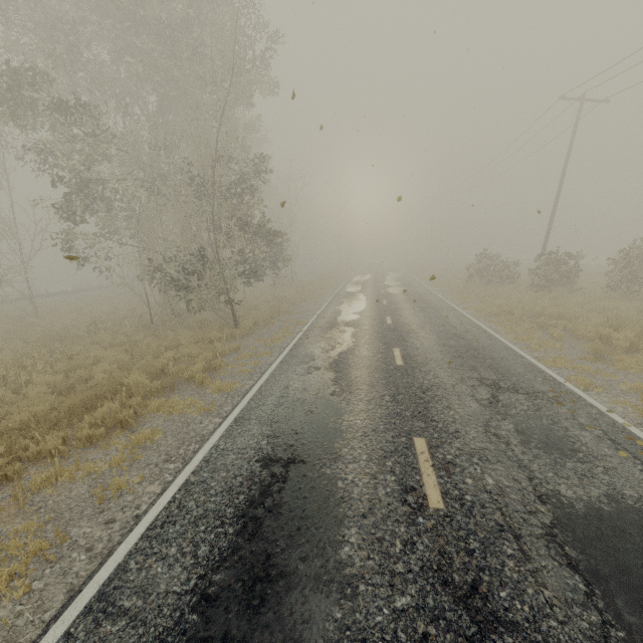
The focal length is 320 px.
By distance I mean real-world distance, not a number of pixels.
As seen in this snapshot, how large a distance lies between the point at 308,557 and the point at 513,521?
7.68 ft

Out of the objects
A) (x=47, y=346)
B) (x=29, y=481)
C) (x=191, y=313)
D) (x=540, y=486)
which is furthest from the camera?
(x=191, y=313)

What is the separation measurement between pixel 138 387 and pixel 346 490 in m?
7.10

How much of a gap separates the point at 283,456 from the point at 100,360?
872 cm

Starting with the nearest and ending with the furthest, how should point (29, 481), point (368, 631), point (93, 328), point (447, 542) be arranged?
point (368, 631) < point (447, 542) < point (29, 481) < point (93, 328)

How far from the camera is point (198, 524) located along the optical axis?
394 cm

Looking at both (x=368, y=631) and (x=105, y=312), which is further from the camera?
(x=105, y=312)

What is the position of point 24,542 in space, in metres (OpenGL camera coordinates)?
(-3.77, -2.80, -4.09)

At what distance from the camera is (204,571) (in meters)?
3.34

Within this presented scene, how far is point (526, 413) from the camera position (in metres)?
6.00

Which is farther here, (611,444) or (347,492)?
(611,444)

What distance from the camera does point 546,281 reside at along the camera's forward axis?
19000 millimetres

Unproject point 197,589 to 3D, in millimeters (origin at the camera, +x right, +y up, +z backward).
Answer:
(-1218, -2629, -3156)

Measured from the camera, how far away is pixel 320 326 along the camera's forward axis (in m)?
14.1

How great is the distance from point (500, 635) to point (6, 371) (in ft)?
42.7

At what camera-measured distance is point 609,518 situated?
3656 mm

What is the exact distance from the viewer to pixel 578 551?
3279 mm

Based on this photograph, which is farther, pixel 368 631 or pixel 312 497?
pixel 312 497

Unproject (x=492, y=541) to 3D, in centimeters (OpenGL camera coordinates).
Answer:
(183, -234, -343)

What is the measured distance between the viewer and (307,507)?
4035 millimetres

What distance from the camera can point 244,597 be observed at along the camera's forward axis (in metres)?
3.04

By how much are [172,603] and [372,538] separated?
206 centimetres

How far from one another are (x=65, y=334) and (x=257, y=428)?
1395cm
